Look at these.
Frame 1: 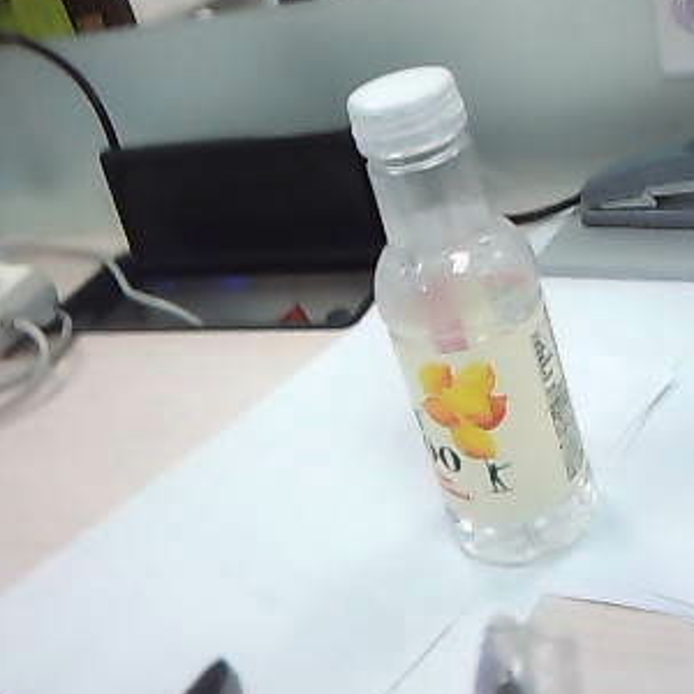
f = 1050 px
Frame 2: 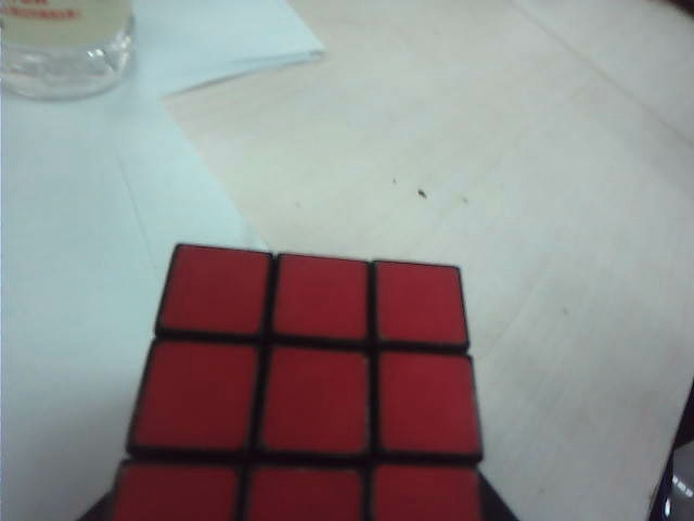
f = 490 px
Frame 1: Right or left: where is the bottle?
right

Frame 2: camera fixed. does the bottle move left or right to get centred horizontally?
right

